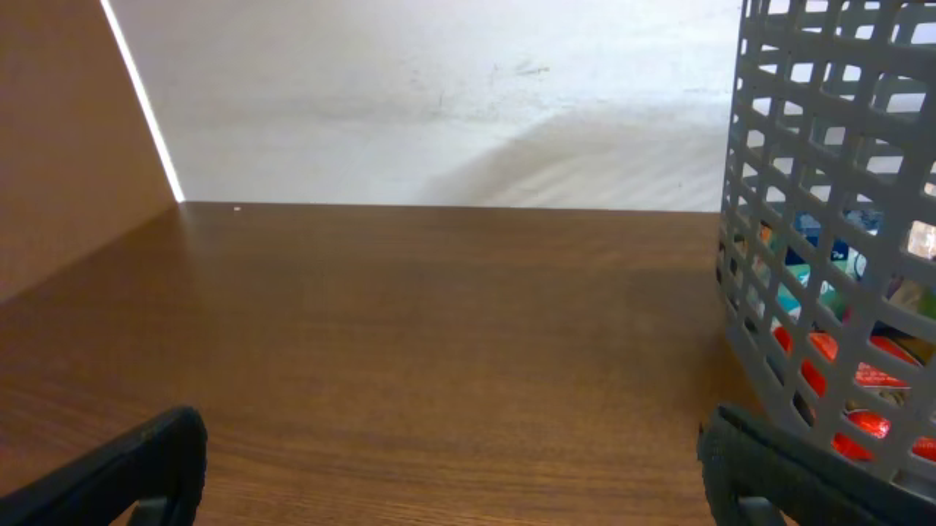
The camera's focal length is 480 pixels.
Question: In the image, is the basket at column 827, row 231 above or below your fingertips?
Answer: Above.

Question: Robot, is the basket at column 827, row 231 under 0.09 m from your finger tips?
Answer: Nope.

